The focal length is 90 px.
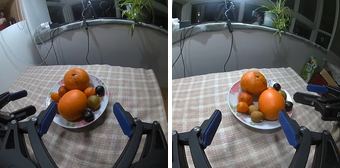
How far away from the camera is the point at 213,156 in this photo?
117 mm

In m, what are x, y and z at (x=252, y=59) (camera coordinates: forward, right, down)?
(0.538, -0.020, -0.151)

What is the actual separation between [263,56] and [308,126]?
46.7 cm

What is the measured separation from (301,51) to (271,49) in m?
0.29

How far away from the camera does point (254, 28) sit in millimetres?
407

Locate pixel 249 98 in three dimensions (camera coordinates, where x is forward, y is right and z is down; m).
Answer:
(0.212, -0.015, 0.036)

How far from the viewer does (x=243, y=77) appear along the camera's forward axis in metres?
0.23

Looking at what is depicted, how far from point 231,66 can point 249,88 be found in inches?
13.38

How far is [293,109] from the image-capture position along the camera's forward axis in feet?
0.82

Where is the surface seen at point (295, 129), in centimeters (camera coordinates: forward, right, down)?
(7.4, 3.9, 4.4)

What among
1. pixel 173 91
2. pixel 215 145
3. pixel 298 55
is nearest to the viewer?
pixel 215 145

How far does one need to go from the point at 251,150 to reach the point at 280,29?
476mm

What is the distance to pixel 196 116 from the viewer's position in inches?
7.02

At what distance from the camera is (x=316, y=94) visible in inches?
12.99

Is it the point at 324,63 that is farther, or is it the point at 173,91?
the point at 324,63

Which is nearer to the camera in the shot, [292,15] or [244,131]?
[244,131]

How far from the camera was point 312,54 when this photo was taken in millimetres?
714

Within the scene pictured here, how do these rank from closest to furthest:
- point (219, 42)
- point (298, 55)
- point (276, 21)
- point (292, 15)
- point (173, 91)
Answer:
point (173, 91)
point (276, 21)
point (219, 42)
point (298, 55)
point (292, 15)

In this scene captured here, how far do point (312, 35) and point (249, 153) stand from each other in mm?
2176

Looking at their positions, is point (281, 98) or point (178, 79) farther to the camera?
point (178, 79)

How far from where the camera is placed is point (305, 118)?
0.754ft

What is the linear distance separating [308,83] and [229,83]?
75.7cm

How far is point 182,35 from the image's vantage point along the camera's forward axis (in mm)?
267
